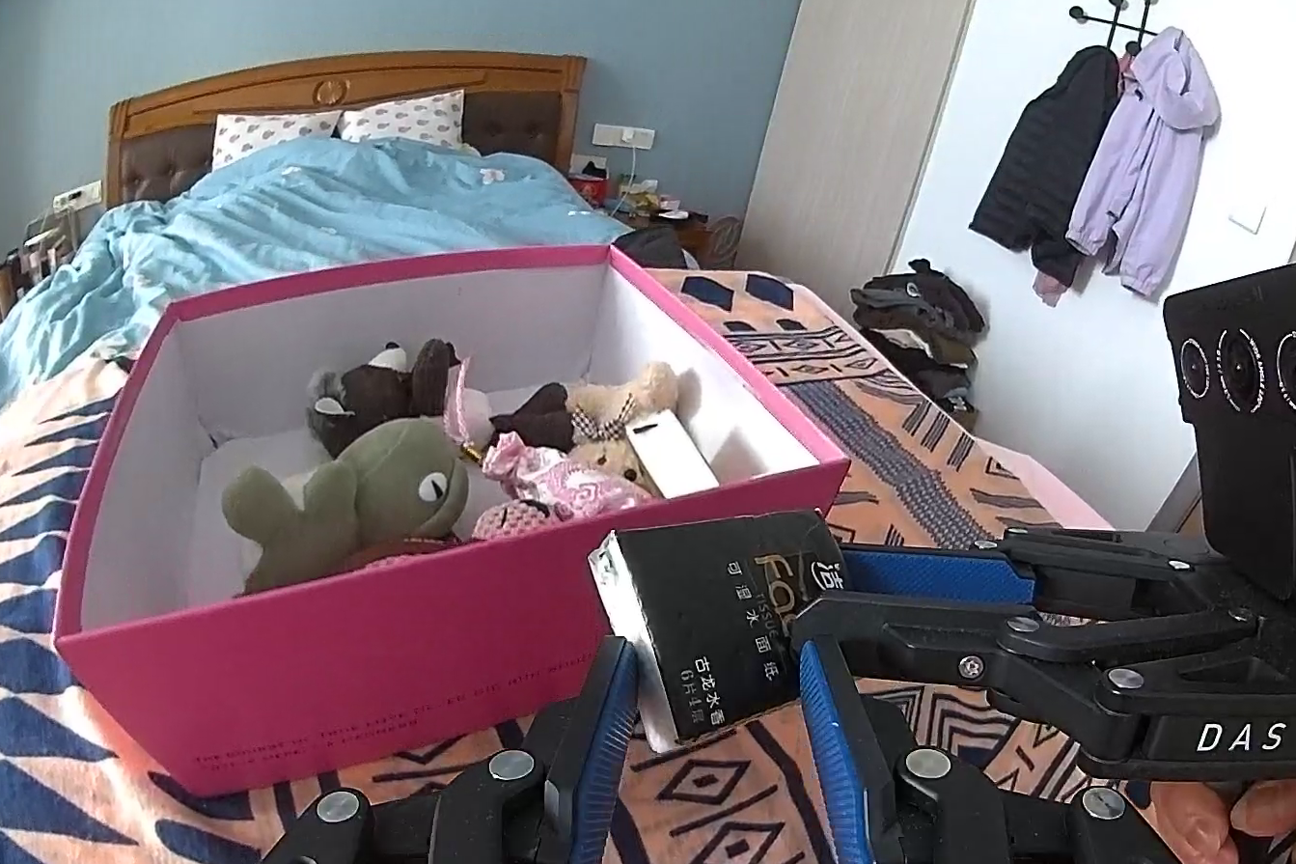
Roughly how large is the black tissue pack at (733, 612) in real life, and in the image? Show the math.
True size: about 4.2 cm
Opposite edges: (703, 523), (766, 710)
Size in the image = sqrt((766 - 703)^2 + (710 - 523)^2) = 197 px
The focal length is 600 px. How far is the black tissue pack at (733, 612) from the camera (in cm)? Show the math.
Depth = focal length * true size / size in the image = 600 * 4.2 / 197 = 12.8 cm
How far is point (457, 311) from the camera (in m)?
0.32
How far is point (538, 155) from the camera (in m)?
1.69
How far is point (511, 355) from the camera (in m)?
0.36
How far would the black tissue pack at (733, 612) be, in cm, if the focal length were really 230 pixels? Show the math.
Depth = focal length * true size / size in the image = 230 * 4.2 / 197 = 4.9 cm
